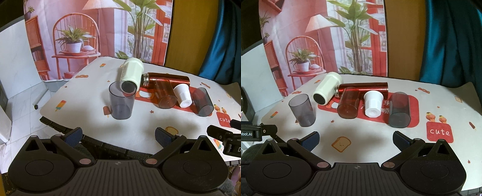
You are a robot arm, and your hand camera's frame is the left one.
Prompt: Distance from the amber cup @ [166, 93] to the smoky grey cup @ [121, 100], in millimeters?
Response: approx 153 mm

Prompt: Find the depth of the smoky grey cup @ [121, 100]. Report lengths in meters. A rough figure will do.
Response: 0.26 m from the camera.

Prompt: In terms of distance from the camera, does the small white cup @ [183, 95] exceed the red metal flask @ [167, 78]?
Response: no

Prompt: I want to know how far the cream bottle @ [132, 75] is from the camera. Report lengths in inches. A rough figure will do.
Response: 14 in, roughly.

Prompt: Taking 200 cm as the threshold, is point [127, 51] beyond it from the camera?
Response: no

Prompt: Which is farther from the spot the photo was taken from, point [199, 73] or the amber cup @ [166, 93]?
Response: Point [199, 73] sits farther back.

